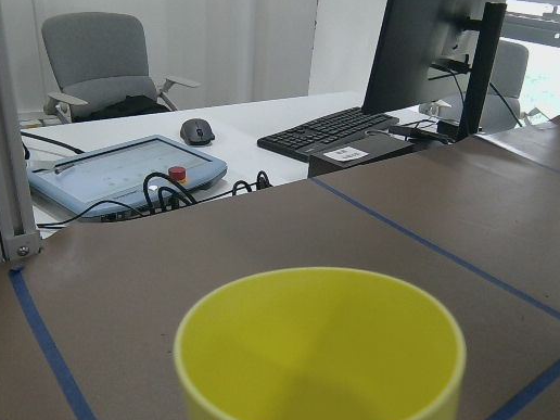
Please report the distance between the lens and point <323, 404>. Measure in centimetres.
16.1
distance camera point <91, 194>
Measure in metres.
0.774
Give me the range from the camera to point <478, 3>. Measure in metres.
1.024
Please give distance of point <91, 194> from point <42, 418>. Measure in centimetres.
49.6
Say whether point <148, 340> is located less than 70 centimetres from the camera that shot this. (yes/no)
Yes.
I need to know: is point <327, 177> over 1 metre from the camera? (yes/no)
No.
